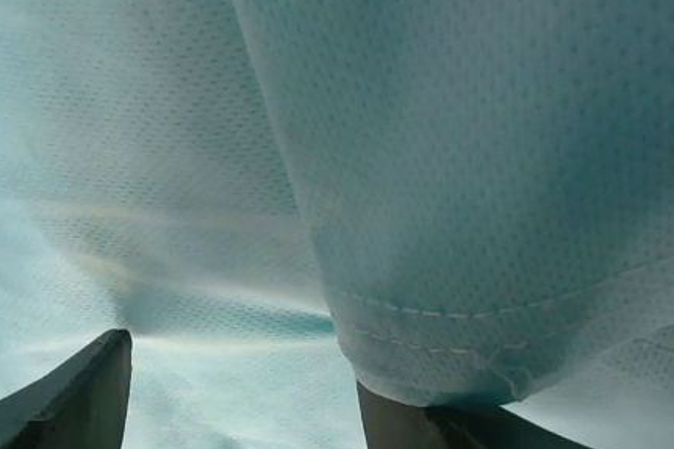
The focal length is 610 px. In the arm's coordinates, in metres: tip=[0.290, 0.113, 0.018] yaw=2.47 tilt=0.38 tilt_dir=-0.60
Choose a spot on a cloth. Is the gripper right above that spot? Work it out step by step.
Cloth: at (401, 138)
Where the gripper would land: (245, 335)
Error right in the image ≈ 0.027 m
Error up in the image ≈ 0.071 m
Image right, in the arm's axes = (cos(yaw), sin(yaw)) = (cos(2.47), sin(2.47)) = (-0.783, 0.622)
Image up, in the arm's axes = (-sin(yaw), cos(yaw)) = (-0.622, -0.783)
Move = error right × image right + error up × image up = 0.027 × (-0.783, 0.622) + 0.071 × (-0.622, -0.783) = (-0.065, -0.039) m
Target = tip + move = (0.290, 0.113) + (-0.065, -0.039) = (0.225, 0.074) m
Length of the move = √((-0.065)² + (-0.039)²) = 0.076 m
Lined up (within 0.02 m)? 0.076 ≥ 0.02, so no
